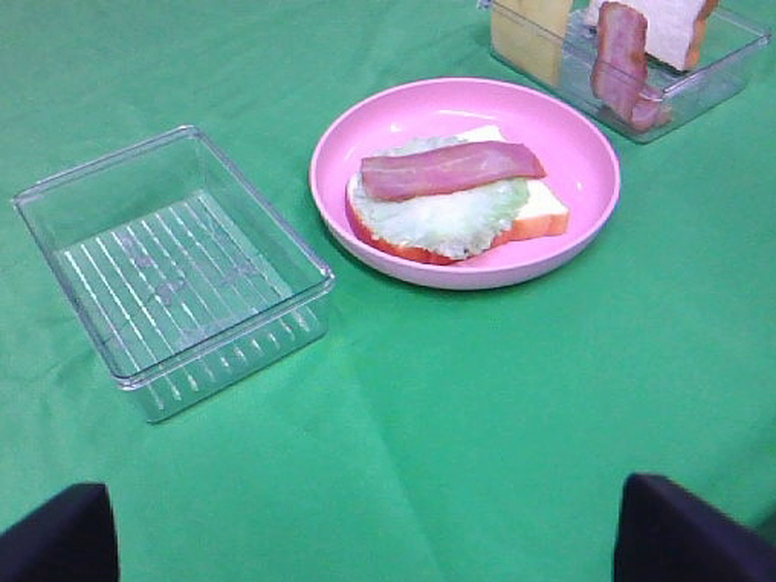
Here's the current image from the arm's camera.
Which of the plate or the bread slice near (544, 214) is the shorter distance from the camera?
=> The bread slice is closer to the camera.
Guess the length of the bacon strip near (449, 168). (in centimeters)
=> My estimate is 12.3 centimetres.
